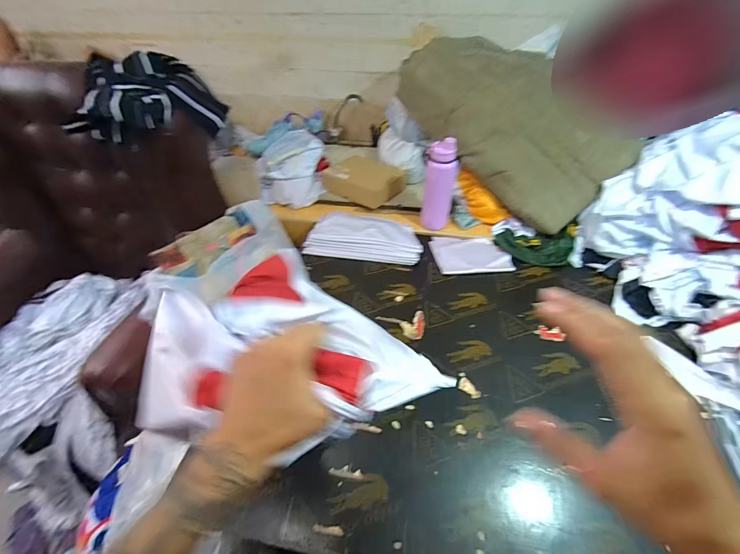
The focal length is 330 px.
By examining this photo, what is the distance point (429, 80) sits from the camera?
43.11 inches

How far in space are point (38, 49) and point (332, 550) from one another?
2.33m

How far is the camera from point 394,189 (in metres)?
1.22

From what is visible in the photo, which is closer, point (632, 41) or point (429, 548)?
point (429, 548)

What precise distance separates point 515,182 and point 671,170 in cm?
37.8

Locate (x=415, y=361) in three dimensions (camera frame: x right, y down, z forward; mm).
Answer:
(104, 196, 755)

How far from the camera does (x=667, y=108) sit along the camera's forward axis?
39.85 inches

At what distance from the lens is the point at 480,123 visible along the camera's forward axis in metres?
1.03

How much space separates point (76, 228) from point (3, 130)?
1.289 ft

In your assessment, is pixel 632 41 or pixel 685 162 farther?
pixel 632 41

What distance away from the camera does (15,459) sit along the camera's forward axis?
36.13 inches

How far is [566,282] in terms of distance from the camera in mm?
933

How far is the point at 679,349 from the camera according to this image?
795 millimetres

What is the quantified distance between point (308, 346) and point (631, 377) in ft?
0.80

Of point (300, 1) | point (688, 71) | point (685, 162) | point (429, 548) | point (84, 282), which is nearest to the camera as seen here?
point (429, 548)

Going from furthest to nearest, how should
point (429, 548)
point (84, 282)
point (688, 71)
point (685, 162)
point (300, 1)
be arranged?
point (300, 1) > point (84, 282) > point (688, 71) > point (685, 162) > point (429, 548)

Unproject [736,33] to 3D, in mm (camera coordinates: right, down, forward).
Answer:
(998, -665, 890)

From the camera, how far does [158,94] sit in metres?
0.80

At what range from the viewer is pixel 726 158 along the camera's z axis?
767mm

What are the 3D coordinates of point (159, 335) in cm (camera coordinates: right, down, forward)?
(-38.7, 10.8, 60.0)

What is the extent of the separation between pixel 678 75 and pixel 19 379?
2.17 m

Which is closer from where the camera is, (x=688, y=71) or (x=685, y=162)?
(x=685, y=162)

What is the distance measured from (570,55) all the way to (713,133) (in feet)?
1.68
